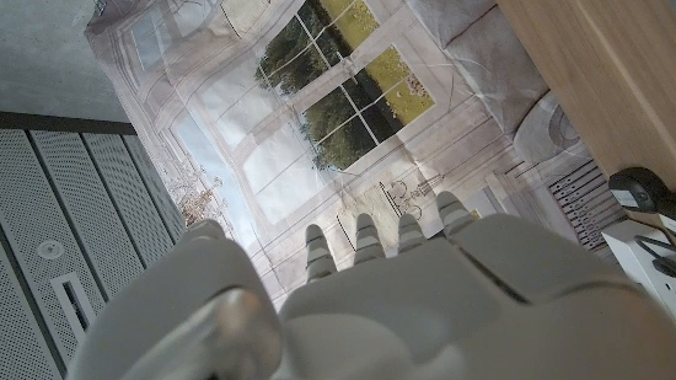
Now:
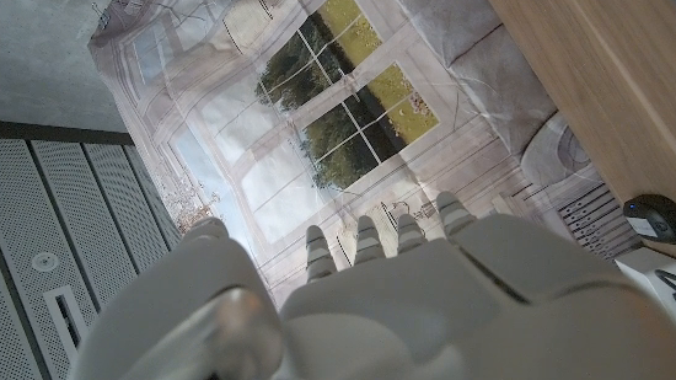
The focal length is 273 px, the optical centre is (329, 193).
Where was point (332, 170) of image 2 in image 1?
[331, 152]
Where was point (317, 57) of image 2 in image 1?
[315, 40]
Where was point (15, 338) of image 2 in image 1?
[26, 323]
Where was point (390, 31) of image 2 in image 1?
[386, 13]
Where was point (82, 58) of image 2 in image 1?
[78, 46]
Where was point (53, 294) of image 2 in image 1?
[60, 280]
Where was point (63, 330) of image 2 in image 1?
[71, 315]
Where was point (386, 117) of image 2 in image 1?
[384, 99]
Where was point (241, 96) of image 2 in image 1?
[241, 81]
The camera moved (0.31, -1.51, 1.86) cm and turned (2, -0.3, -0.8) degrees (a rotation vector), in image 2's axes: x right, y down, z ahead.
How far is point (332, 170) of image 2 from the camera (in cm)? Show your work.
Match in image 1: (331, 152)
Lens distortion: small
With the camera's turn undone = (331, 152) rotated by (-2, 0.3, 0.8) degrees = (333, 162)
Parallax in y = 162 - 170 = -8 px, too small to triangulate
Estimated depth ≈ 53.1 cm
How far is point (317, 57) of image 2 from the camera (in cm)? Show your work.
Match in image 1: (315, 40)
Lens distortion: small, but non-square pixels can throw off triangulation
Estimated depth ≈ 57.9 cm
